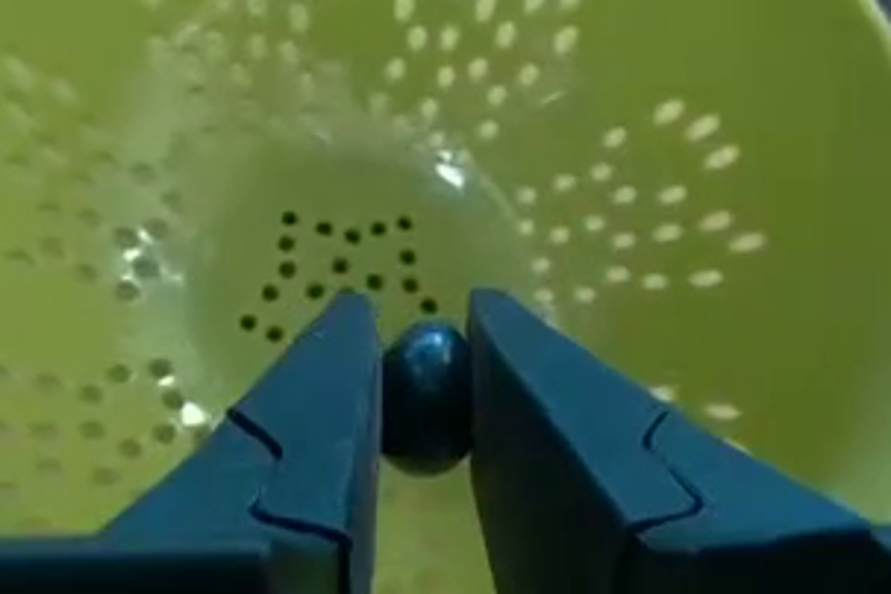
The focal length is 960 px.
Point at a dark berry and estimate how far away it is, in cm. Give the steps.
Pixel: (424, 374)
Endpoints: (426, 324), (426, 474)
Span in pixels = 474 − 324 = 150 px
Actual span ≈ 1.6 cm
Depth = focal length × actual span / span in pixels = 960 × 1.6 / 150 = 10.2 cm
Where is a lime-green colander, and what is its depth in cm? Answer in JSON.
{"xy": [383, 101], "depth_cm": 18.8}
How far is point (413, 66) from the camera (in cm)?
18.7
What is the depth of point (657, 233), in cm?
17.0
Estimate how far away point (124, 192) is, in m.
0.17
